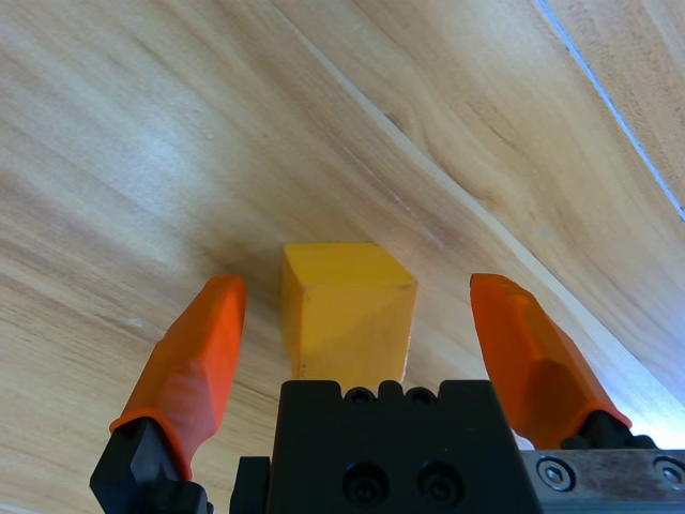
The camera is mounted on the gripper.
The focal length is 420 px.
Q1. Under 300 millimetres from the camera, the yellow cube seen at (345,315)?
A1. Yep.

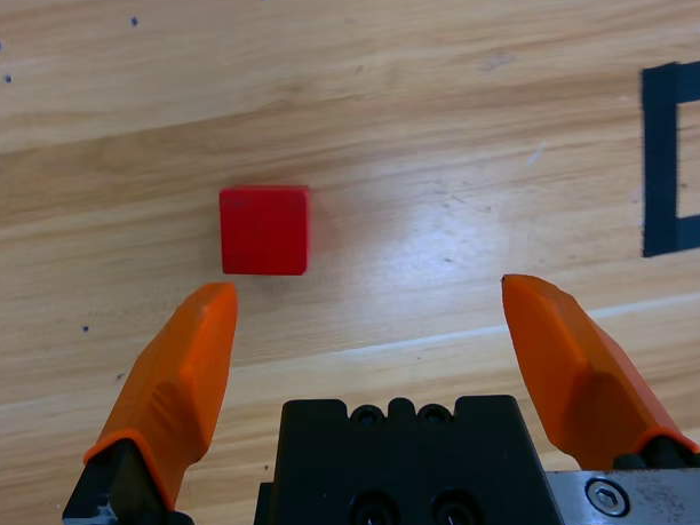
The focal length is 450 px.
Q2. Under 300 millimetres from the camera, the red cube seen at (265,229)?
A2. Yep.

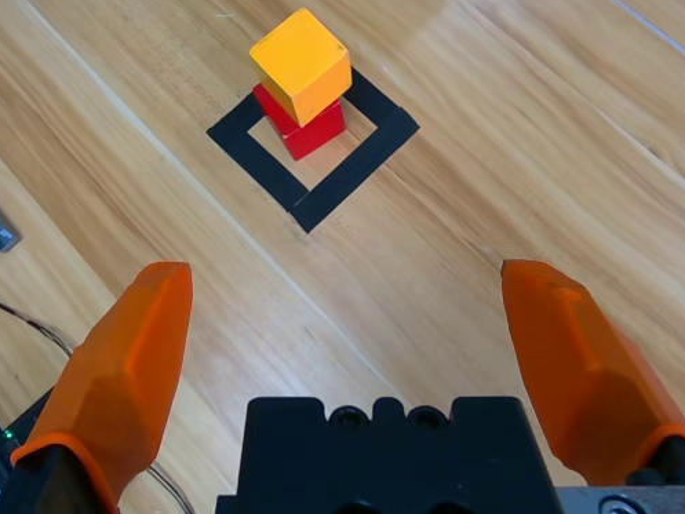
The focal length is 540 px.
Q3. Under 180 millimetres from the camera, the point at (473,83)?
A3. Nope.

